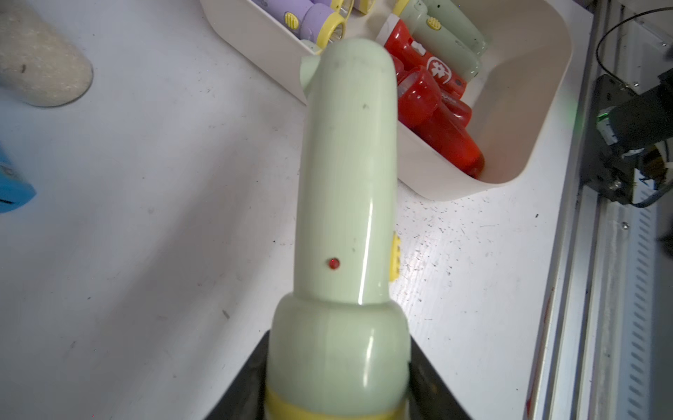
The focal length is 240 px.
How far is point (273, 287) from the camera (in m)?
0.209
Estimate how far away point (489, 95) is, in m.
0.317
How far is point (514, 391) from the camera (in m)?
0.230
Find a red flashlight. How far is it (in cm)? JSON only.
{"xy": [396, 40], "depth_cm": 25.5}
